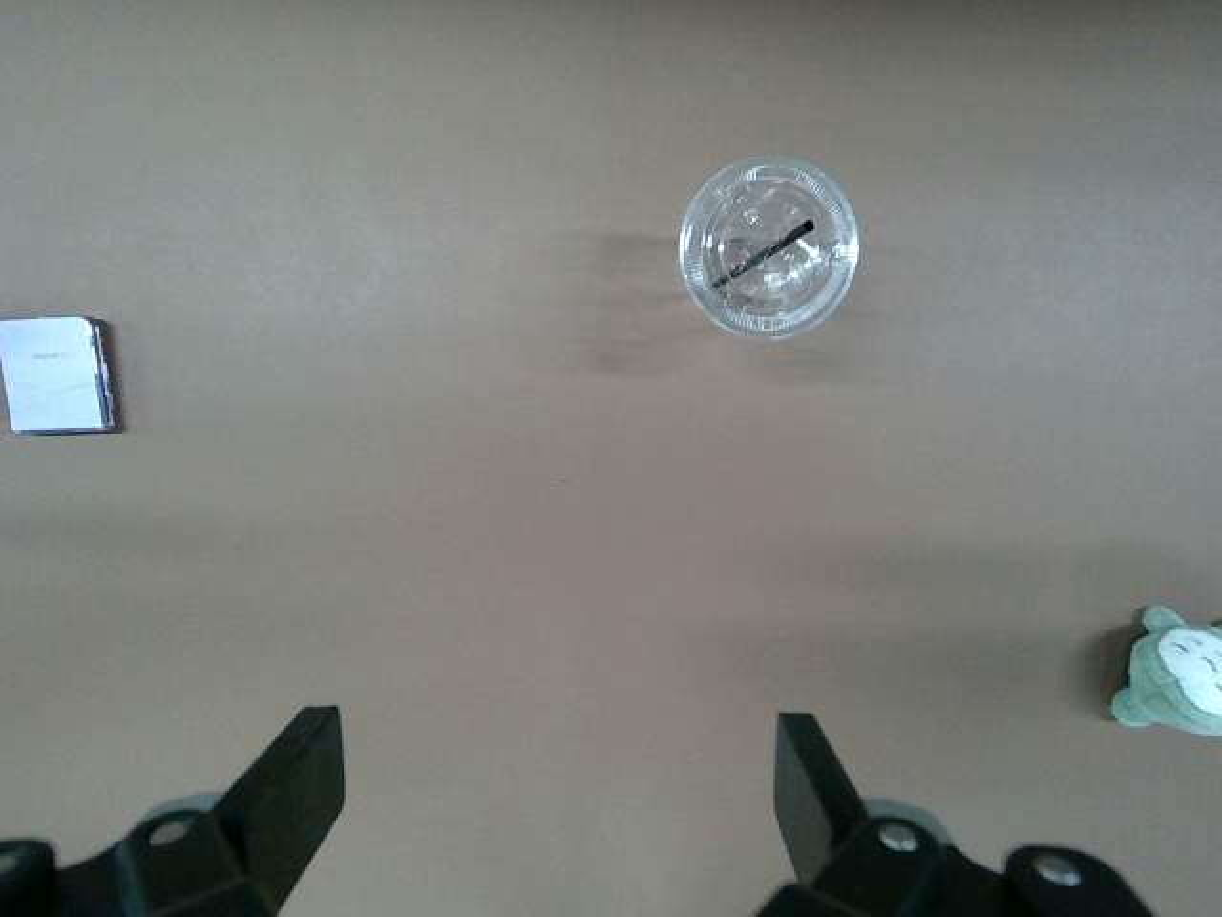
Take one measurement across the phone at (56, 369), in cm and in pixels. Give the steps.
Real size ~ 8.6 cm
Opposite edges: (53, 318), (60, 433)
Size in pixels = sqrt((60 - 53)**2 + (433 - 318)**2) = 115 px
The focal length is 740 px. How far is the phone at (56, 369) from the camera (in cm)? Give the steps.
Depth = focal length * real size / size in pixels = 740 * 8.6 / 115 = 55.3 cm
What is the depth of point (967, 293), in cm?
54.2
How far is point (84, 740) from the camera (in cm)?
60.9
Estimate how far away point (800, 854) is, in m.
0.127
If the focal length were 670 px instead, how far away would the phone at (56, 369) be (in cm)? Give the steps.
Depth = focal length * real size / size in pixels = 670 * 8.6 / 115 = 50.1 cm
